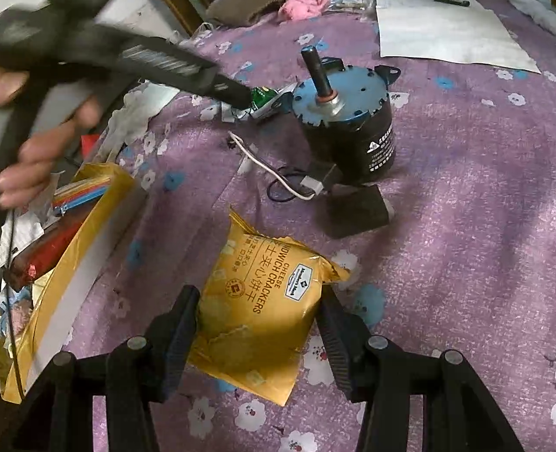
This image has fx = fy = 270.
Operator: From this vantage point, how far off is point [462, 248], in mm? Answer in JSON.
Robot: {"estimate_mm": 116}
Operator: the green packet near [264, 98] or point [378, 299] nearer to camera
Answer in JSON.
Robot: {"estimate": "point [378, 299]"}
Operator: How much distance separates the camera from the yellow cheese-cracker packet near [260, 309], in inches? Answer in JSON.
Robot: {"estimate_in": 4}
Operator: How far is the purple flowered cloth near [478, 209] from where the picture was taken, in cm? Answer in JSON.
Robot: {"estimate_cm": 12}
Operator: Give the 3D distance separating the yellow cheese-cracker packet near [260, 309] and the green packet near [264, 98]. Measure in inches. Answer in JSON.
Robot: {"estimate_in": 7}
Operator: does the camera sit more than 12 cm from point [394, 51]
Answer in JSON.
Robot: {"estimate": true}
